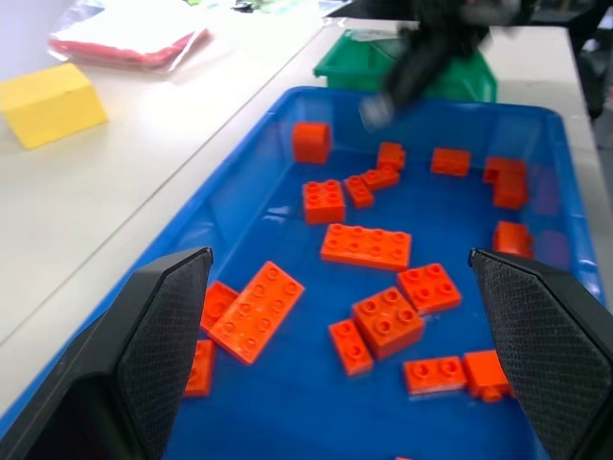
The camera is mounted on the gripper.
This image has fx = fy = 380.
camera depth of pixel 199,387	20 cm
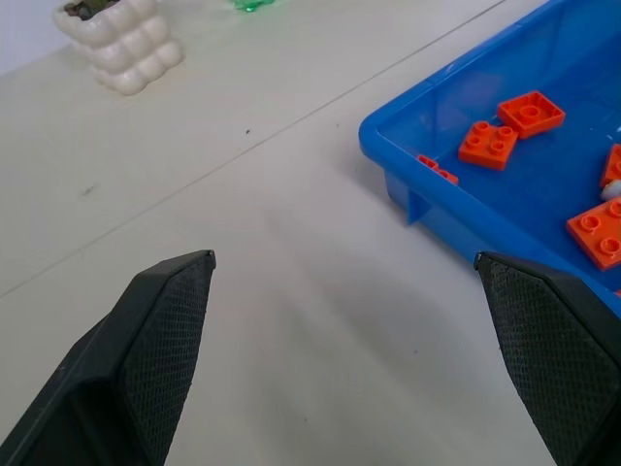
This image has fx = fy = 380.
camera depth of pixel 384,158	20 cm
